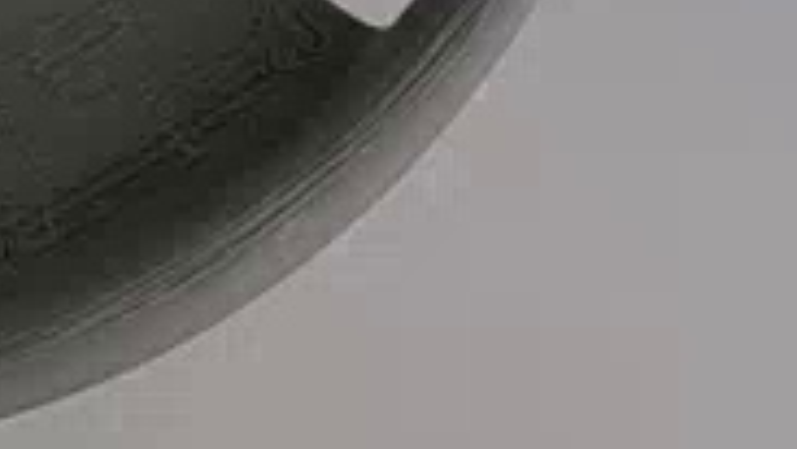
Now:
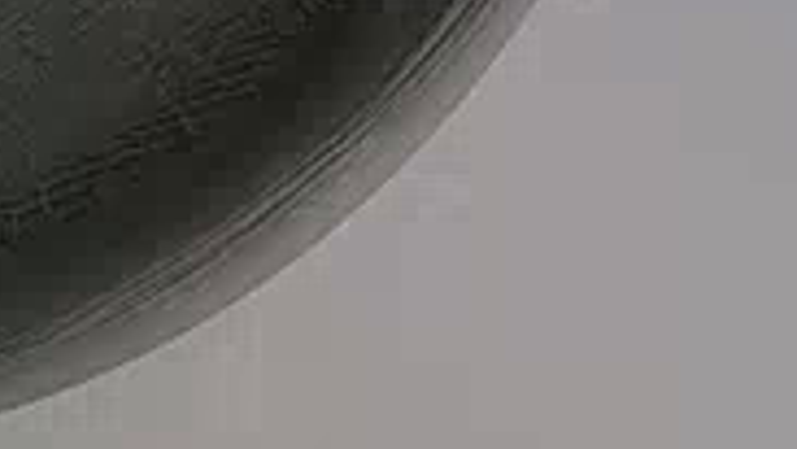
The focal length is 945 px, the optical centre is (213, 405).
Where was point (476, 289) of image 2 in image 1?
out of view
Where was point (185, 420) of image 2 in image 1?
out of view
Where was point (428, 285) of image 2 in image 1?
[317, 447]
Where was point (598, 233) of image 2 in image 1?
[435, 415]
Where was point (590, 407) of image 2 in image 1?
out of view
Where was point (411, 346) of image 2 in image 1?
out of view
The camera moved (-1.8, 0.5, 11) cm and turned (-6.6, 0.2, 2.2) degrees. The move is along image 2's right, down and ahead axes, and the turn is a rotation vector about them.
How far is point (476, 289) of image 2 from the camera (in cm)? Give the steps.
Match in image 1: out of view, so can't triangulate
Depth by eye ≈ 24.6 cm
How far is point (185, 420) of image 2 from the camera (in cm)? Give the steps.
Match in image 1: out of view, so can't triangulate
Depth by eye ≈ 25.0 cm
